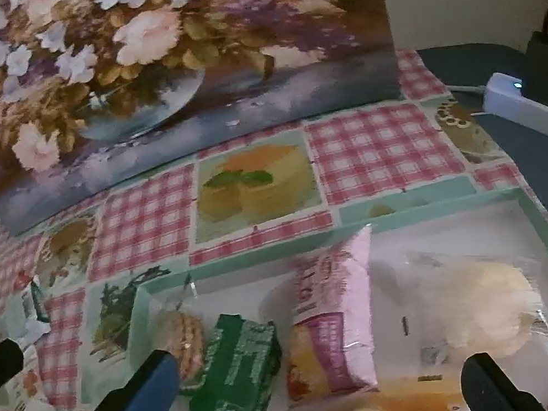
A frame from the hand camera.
To get the floral painting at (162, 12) centred in the shot as soon as possible, should the camera turn right or left? -> left
If the floral painting were perfectly sharp in this shot, would any blur on the pink cake-roll packet at (331, 336) come from it being behind the focus or in front of the focus? -> in front of the focus
If I crop a thin strip at a time from the left side, which of the pink cake-roll packet at (331, 336) or the floral painting stays in the picture longer? -> the pink cake-roll packet
Looking from the camera, on which side of the green packet at (242, 361) would you fail to find the pink cake-roll packet at (331, 336), left or right? -> left
Applying a synthetic depth-of-field filter focused right near the lens, which would lose more detail, the floral painting or the pink cake-roll packet at (331, 336)? -> the floral painting
